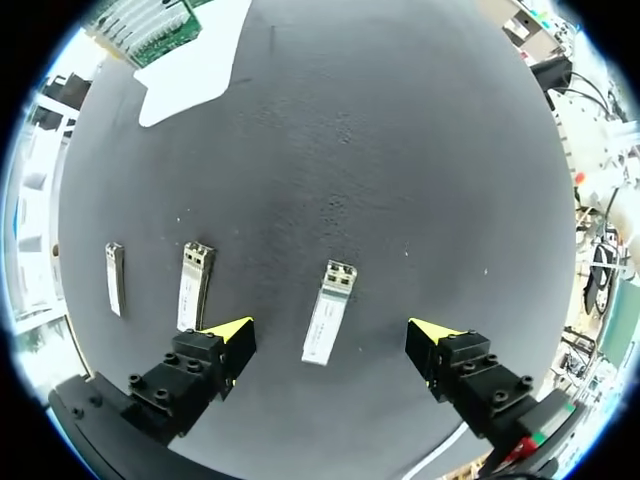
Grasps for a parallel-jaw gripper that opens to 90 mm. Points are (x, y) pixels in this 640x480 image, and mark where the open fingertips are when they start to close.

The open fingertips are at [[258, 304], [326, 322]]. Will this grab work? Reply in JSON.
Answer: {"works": false, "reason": "finger_hits_object"}

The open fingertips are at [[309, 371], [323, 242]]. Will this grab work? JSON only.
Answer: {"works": true}

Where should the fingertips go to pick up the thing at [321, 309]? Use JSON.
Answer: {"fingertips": [[291, 306], [360, 323]]}

